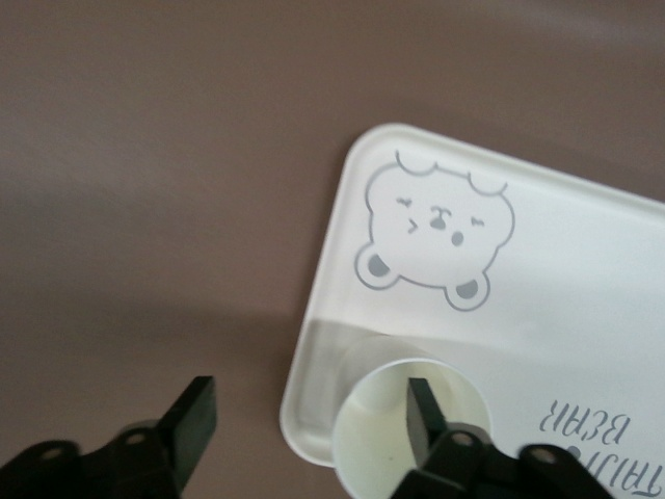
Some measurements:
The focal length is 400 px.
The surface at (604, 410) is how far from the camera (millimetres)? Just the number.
281
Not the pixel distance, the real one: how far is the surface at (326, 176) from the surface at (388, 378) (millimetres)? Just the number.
137
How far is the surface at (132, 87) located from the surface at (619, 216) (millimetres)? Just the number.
330
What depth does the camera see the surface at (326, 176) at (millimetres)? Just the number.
259
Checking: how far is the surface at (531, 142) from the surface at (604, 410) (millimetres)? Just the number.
194
